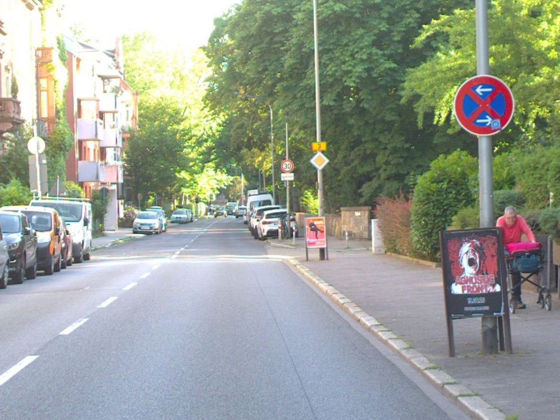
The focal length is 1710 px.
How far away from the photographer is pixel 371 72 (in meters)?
69.9

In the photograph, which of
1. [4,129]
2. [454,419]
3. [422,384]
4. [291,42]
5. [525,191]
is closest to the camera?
[454,419]

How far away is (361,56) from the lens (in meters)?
71.0

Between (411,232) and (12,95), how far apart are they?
31.9 metres

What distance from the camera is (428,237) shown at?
40888 mm

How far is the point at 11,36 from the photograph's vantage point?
72831mm

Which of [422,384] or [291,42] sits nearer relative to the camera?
[422,384]

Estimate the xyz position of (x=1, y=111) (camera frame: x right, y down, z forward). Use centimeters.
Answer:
(-1153, -406, 7068)

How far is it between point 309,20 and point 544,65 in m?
18.3

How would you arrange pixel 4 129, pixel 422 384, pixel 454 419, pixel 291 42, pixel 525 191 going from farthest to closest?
1. pixel 291 42
2. pixel 4 129
3. pixel 525 191
4. pixel 422 384
5. pixel 454 419

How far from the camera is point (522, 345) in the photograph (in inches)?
663

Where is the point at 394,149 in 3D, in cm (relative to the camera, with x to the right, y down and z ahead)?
(503, -266, 7505)

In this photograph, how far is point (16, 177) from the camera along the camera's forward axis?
2837 inches

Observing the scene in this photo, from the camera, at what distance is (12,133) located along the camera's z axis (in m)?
73.4

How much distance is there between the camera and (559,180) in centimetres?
2810

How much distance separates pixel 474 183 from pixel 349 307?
13455mm

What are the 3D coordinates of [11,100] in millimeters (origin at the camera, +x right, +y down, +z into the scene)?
(-11135, -4523, 70912)

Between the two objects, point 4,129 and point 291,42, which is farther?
point 291,42

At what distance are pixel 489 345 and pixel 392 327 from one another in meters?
3.39

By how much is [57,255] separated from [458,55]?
2664 centimetres

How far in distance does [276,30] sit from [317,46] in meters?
4.35

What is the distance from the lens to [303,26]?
7463 centimetres

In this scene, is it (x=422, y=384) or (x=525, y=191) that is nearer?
(x=422, y=384)
